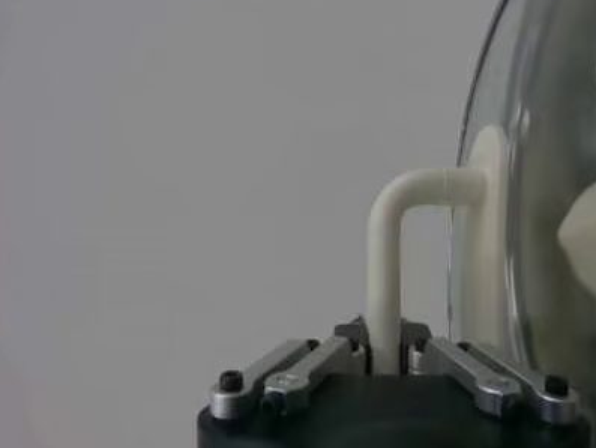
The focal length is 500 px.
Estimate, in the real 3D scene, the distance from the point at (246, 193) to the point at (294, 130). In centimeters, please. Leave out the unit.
8.3
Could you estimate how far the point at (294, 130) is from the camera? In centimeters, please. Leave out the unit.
52.4
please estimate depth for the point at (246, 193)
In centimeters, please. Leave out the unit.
52.4
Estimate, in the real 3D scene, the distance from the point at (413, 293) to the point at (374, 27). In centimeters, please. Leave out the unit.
28.9
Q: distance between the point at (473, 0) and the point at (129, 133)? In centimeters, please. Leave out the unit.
39.5
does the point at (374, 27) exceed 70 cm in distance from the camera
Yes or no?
no
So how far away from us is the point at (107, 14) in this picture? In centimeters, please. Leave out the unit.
54.5
